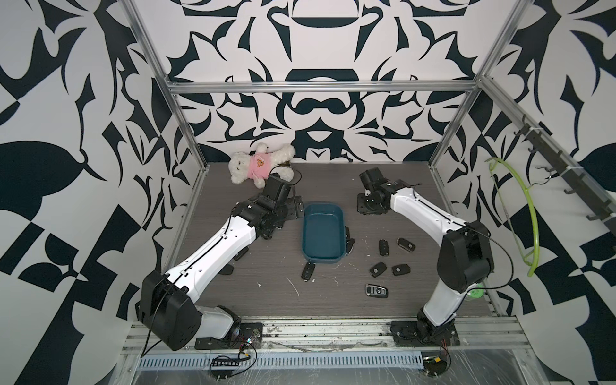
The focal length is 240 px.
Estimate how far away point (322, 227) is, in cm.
98.5
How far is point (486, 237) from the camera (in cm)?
47.4
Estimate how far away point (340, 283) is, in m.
0.86
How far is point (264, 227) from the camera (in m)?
0.56
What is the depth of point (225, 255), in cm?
47.5
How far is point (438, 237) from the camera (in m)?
0.52
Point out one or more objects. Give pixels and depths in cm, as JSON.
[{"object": "silver black BMW key", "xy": [371, 290], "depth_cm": 83.0}, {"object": "green curved tube", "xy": [500, 159], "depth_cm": 84.0}, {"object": "black key below box", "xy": [309, 268], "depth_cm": 87.9}, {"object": "black key beside box", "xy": [350, 241], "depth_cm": 95.0}, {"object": "black car key", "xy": [397, 269], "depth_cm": 87.4}]
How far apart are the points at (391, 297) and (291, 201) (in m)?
0.49
